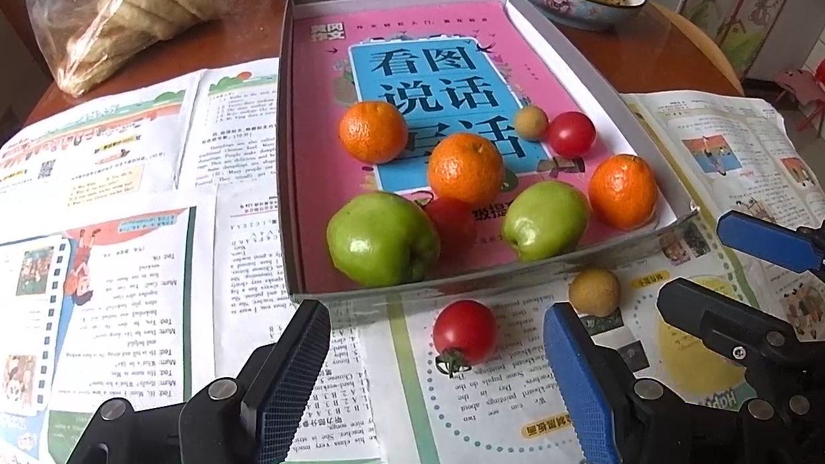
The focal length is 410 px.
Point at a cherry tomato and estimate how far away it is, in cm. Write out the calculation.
Location: (571, 134)
Edge pixels: (554, 118), (587, 151)
Apparent size = sqrt((587 - 554)^2 + (151 - 118)^2) = 47 px
Physical size ≈ 3.0 cm
Depth = focal length * physical size / apparent size = 410 * 3.0 / 47 = 26.2 cm
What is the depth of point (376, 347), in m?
0.182
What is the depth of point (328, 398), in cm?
16.3
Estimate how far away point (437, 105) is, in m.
0.280
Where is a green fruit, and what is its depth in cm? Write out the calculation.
Location: (381, 238)
Edge pixels: (328, 249), (434, 229)
Apparent size = sqrt((434 - 328)^2 + (249 - 229)^2) = 108 px
Physical size ≈ 4.5 cm
Depth = focal length * physical size / apparent size = 410 * 4.5 / 108 = 17.1 cm
